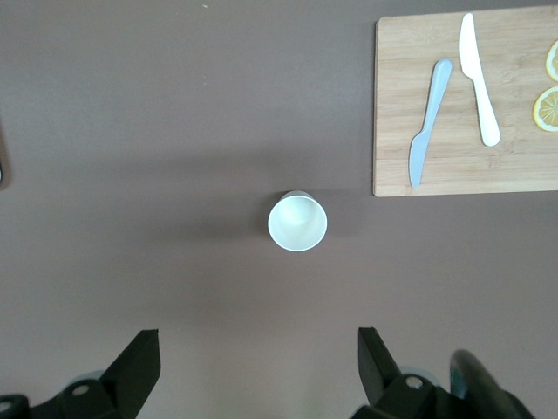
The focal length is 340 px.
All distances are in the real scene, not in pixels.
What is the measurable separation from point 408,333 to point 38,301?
2.077 ft

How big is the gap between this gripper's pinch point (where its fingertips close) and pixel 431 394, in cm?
8.5

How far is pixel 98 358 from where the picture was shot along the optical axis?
1.966 ft

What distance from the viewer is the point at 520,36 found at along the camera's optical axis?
0.44 m

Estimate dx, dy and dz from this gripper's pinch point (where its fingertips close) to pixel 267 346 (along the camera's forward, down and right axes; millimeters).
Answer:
(417, 175, -13)

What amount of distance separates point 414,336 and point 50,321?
0.63 m

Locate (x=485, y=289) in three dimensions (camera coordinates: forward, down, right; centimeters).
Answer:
(53.9, 12.6, 32.9)

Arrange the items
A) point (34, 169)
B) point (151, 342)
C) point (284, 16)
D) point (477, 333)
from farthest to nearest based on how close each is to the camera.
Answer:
point (477, 333)
point (34, 169)
point (284, 16)
point (151, 342)

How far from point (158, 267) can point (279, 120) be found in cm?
30.5

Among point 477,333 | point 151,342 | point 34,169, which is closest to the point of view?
point 151,342

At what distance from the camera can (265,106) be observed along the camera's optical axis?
48.1cm

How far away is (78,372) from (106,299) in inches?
6.49

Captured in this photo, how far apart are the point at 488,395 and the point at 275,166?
431 millimetres

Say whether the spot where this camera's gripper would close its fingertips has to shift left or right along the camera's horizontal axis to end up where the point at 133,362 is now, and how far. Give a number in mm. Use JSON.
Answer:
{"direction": "left", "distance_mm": 43}

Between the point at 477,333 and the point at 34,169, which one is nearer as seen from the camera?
the point at 34,169

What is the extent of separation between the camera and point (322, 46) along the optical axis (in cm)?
45.8

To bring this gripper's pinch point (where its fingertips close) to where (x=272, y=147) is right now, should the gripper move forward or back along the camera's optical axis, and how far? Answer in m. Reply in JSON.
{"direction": "forward", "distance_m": 0.332}

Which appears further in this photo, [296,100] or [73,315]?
[73,315]

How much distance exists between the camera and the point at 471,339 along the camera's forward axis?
562 millimetres

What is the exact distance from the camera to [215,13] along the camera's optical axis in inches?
17.80

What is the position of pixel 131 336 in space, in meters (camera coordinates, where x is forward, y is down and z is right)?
(0.585, 0.219, -0.261)

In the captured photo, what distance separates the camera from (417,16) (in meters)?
0.44

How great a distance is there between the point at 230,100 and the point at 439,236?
0.38m

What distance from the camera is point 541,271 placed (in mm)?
527

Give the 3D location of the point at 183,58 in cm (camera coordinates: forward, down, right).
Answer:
(46.8, -21.3, -13.6)

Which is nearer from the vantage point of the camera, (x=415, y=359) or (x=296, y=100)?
(x=296, y=100)

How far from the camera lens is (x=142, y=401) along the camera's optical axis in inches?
5.06
